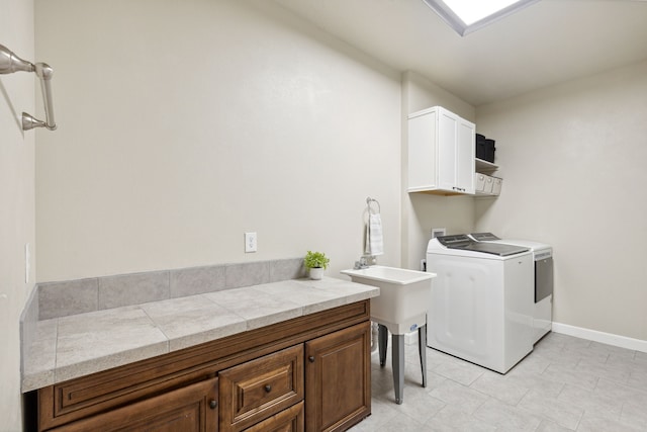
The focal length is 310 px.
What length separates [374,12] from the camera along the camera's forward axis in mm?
2152

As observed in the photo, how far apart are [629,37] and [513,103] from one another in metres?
1.16

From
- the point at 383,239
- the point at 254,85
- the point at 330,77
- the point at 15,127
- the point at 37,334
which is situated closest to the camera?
the point at 15,127

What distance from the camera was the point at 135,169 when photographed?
150cm

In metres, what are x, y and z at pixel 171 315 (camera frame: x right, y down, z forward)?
(-0.65, 0.42, 1.32)

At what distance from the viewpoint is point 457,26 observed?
2328 mm

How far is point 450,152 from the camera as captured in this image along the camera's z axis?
289 centimetres

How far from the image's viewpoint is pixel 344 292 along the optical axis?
1.73 meters

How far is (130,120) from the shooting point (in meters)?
1.49

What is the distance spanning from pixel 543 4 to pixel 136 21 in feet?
8.17

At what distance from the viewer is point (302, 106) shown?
2186 millimetres

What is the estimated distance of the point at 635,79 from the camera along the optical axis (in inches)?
114

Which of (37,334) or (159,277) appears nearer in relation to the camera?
(37,334)

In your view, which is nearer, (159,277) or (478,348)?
(159,277)

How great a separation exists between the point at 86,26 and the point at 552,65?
3579 millimetres

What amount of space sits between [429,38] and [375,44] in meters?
0.42

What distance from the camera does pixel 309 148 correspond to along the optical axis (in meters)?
2.22

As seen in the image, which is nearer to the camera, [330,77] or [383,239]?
[330,77]

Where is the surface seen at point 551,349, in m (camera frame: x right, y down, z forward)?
(2.11, 1.23, 2.88)

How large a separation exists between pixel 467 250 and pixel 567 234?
1457 millimetres

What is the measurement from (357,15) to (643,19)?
2091 mm

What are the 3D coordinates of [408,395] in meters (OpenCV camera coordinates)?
(0.59, 1.23, 2.14)

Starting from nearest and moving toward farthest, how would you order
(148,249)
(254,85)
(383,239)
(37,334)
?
(37,334) → (148,249) → (254,85) → (383,239)
